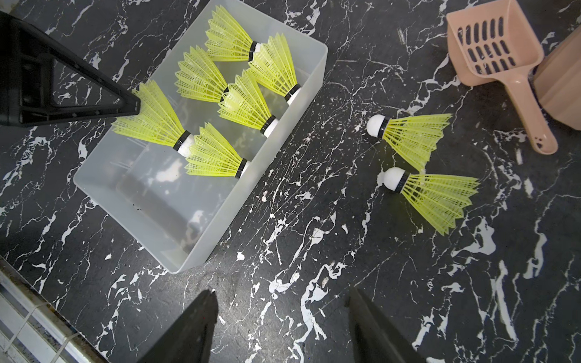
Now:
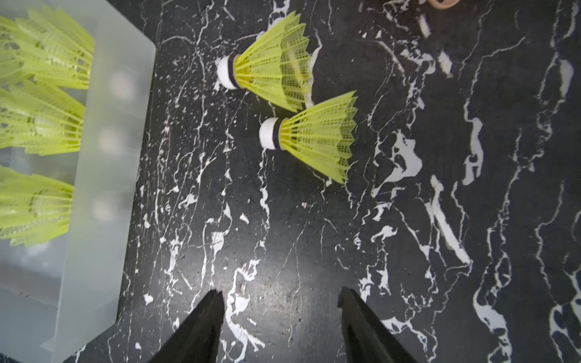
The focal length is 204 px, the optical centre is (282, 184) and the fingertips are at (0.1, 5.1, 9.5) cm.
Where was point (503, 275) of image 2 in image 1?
[540, 361]
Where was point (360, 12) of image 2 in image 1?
[476, 128]
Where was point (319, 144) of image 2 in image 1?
[446, 201]
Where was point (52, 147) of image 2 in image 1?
[235, 116]
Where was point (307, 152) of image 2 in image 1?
[431, 202]
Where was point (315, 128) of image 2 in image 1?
[446, 190]
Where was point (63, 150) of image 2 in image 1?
[241, 122]
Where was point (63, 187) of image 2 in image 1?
[229, 144]
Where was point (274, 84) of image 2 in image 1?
[422, 149]
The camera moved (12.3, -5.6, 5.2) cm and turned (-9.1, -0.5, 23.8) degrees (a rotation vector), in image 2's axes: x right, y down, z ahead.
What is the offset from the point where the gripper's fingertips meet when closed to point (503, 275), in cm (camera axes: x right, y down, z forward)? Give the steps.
Same point in image 1: (540, 361)
Lens distortion: small, but non-square pixels can throw off triangulation
Depth by eye ≈ 16.8 cm
Right of the camera ≈ 18.3 cm
Down from the camera ≈ 7.0 cm
From the fingertips = (right, down, depth) - fingertips = (18.3, 7.0, 16.8) - (0.1, 5.1, 9.5) = (18.2, 1.9, 7.3) cm
If I closed now, would that point be between the fingertips? no
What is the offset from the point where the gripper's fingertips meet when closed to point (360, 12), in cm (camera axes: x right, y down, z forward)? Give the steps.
Same point in image 1: (476, 128)
Lens distortion: small
Corrected for the turn = (476, 128) rotated by (9.1, 0.5, -23.8) degrees = (447, 8)
Disparity in x = 447 - 360 = 87 px
Pixels from centre = 447 - 282 = 165 px
Depth = (focal length * move right - pixels from centre * move ahead) / disparity = (204 * 12.3 - 165 * 5.2) / 87 = (2509.2 - 858) / 87 = 1651.2 / 87 = 19.0 cm
Right of the camera ≈ 7.4 cm
Down from the camera ≈ -15.0 cm
From the fingertips = (right, down, depth) - fingertips = (7.4, -15.0, 19.0) - (0.1, 5.1, 9.5) = (7.3, -20.1, 9.5) cm
If I closed now, would that point be between the fingertips? no
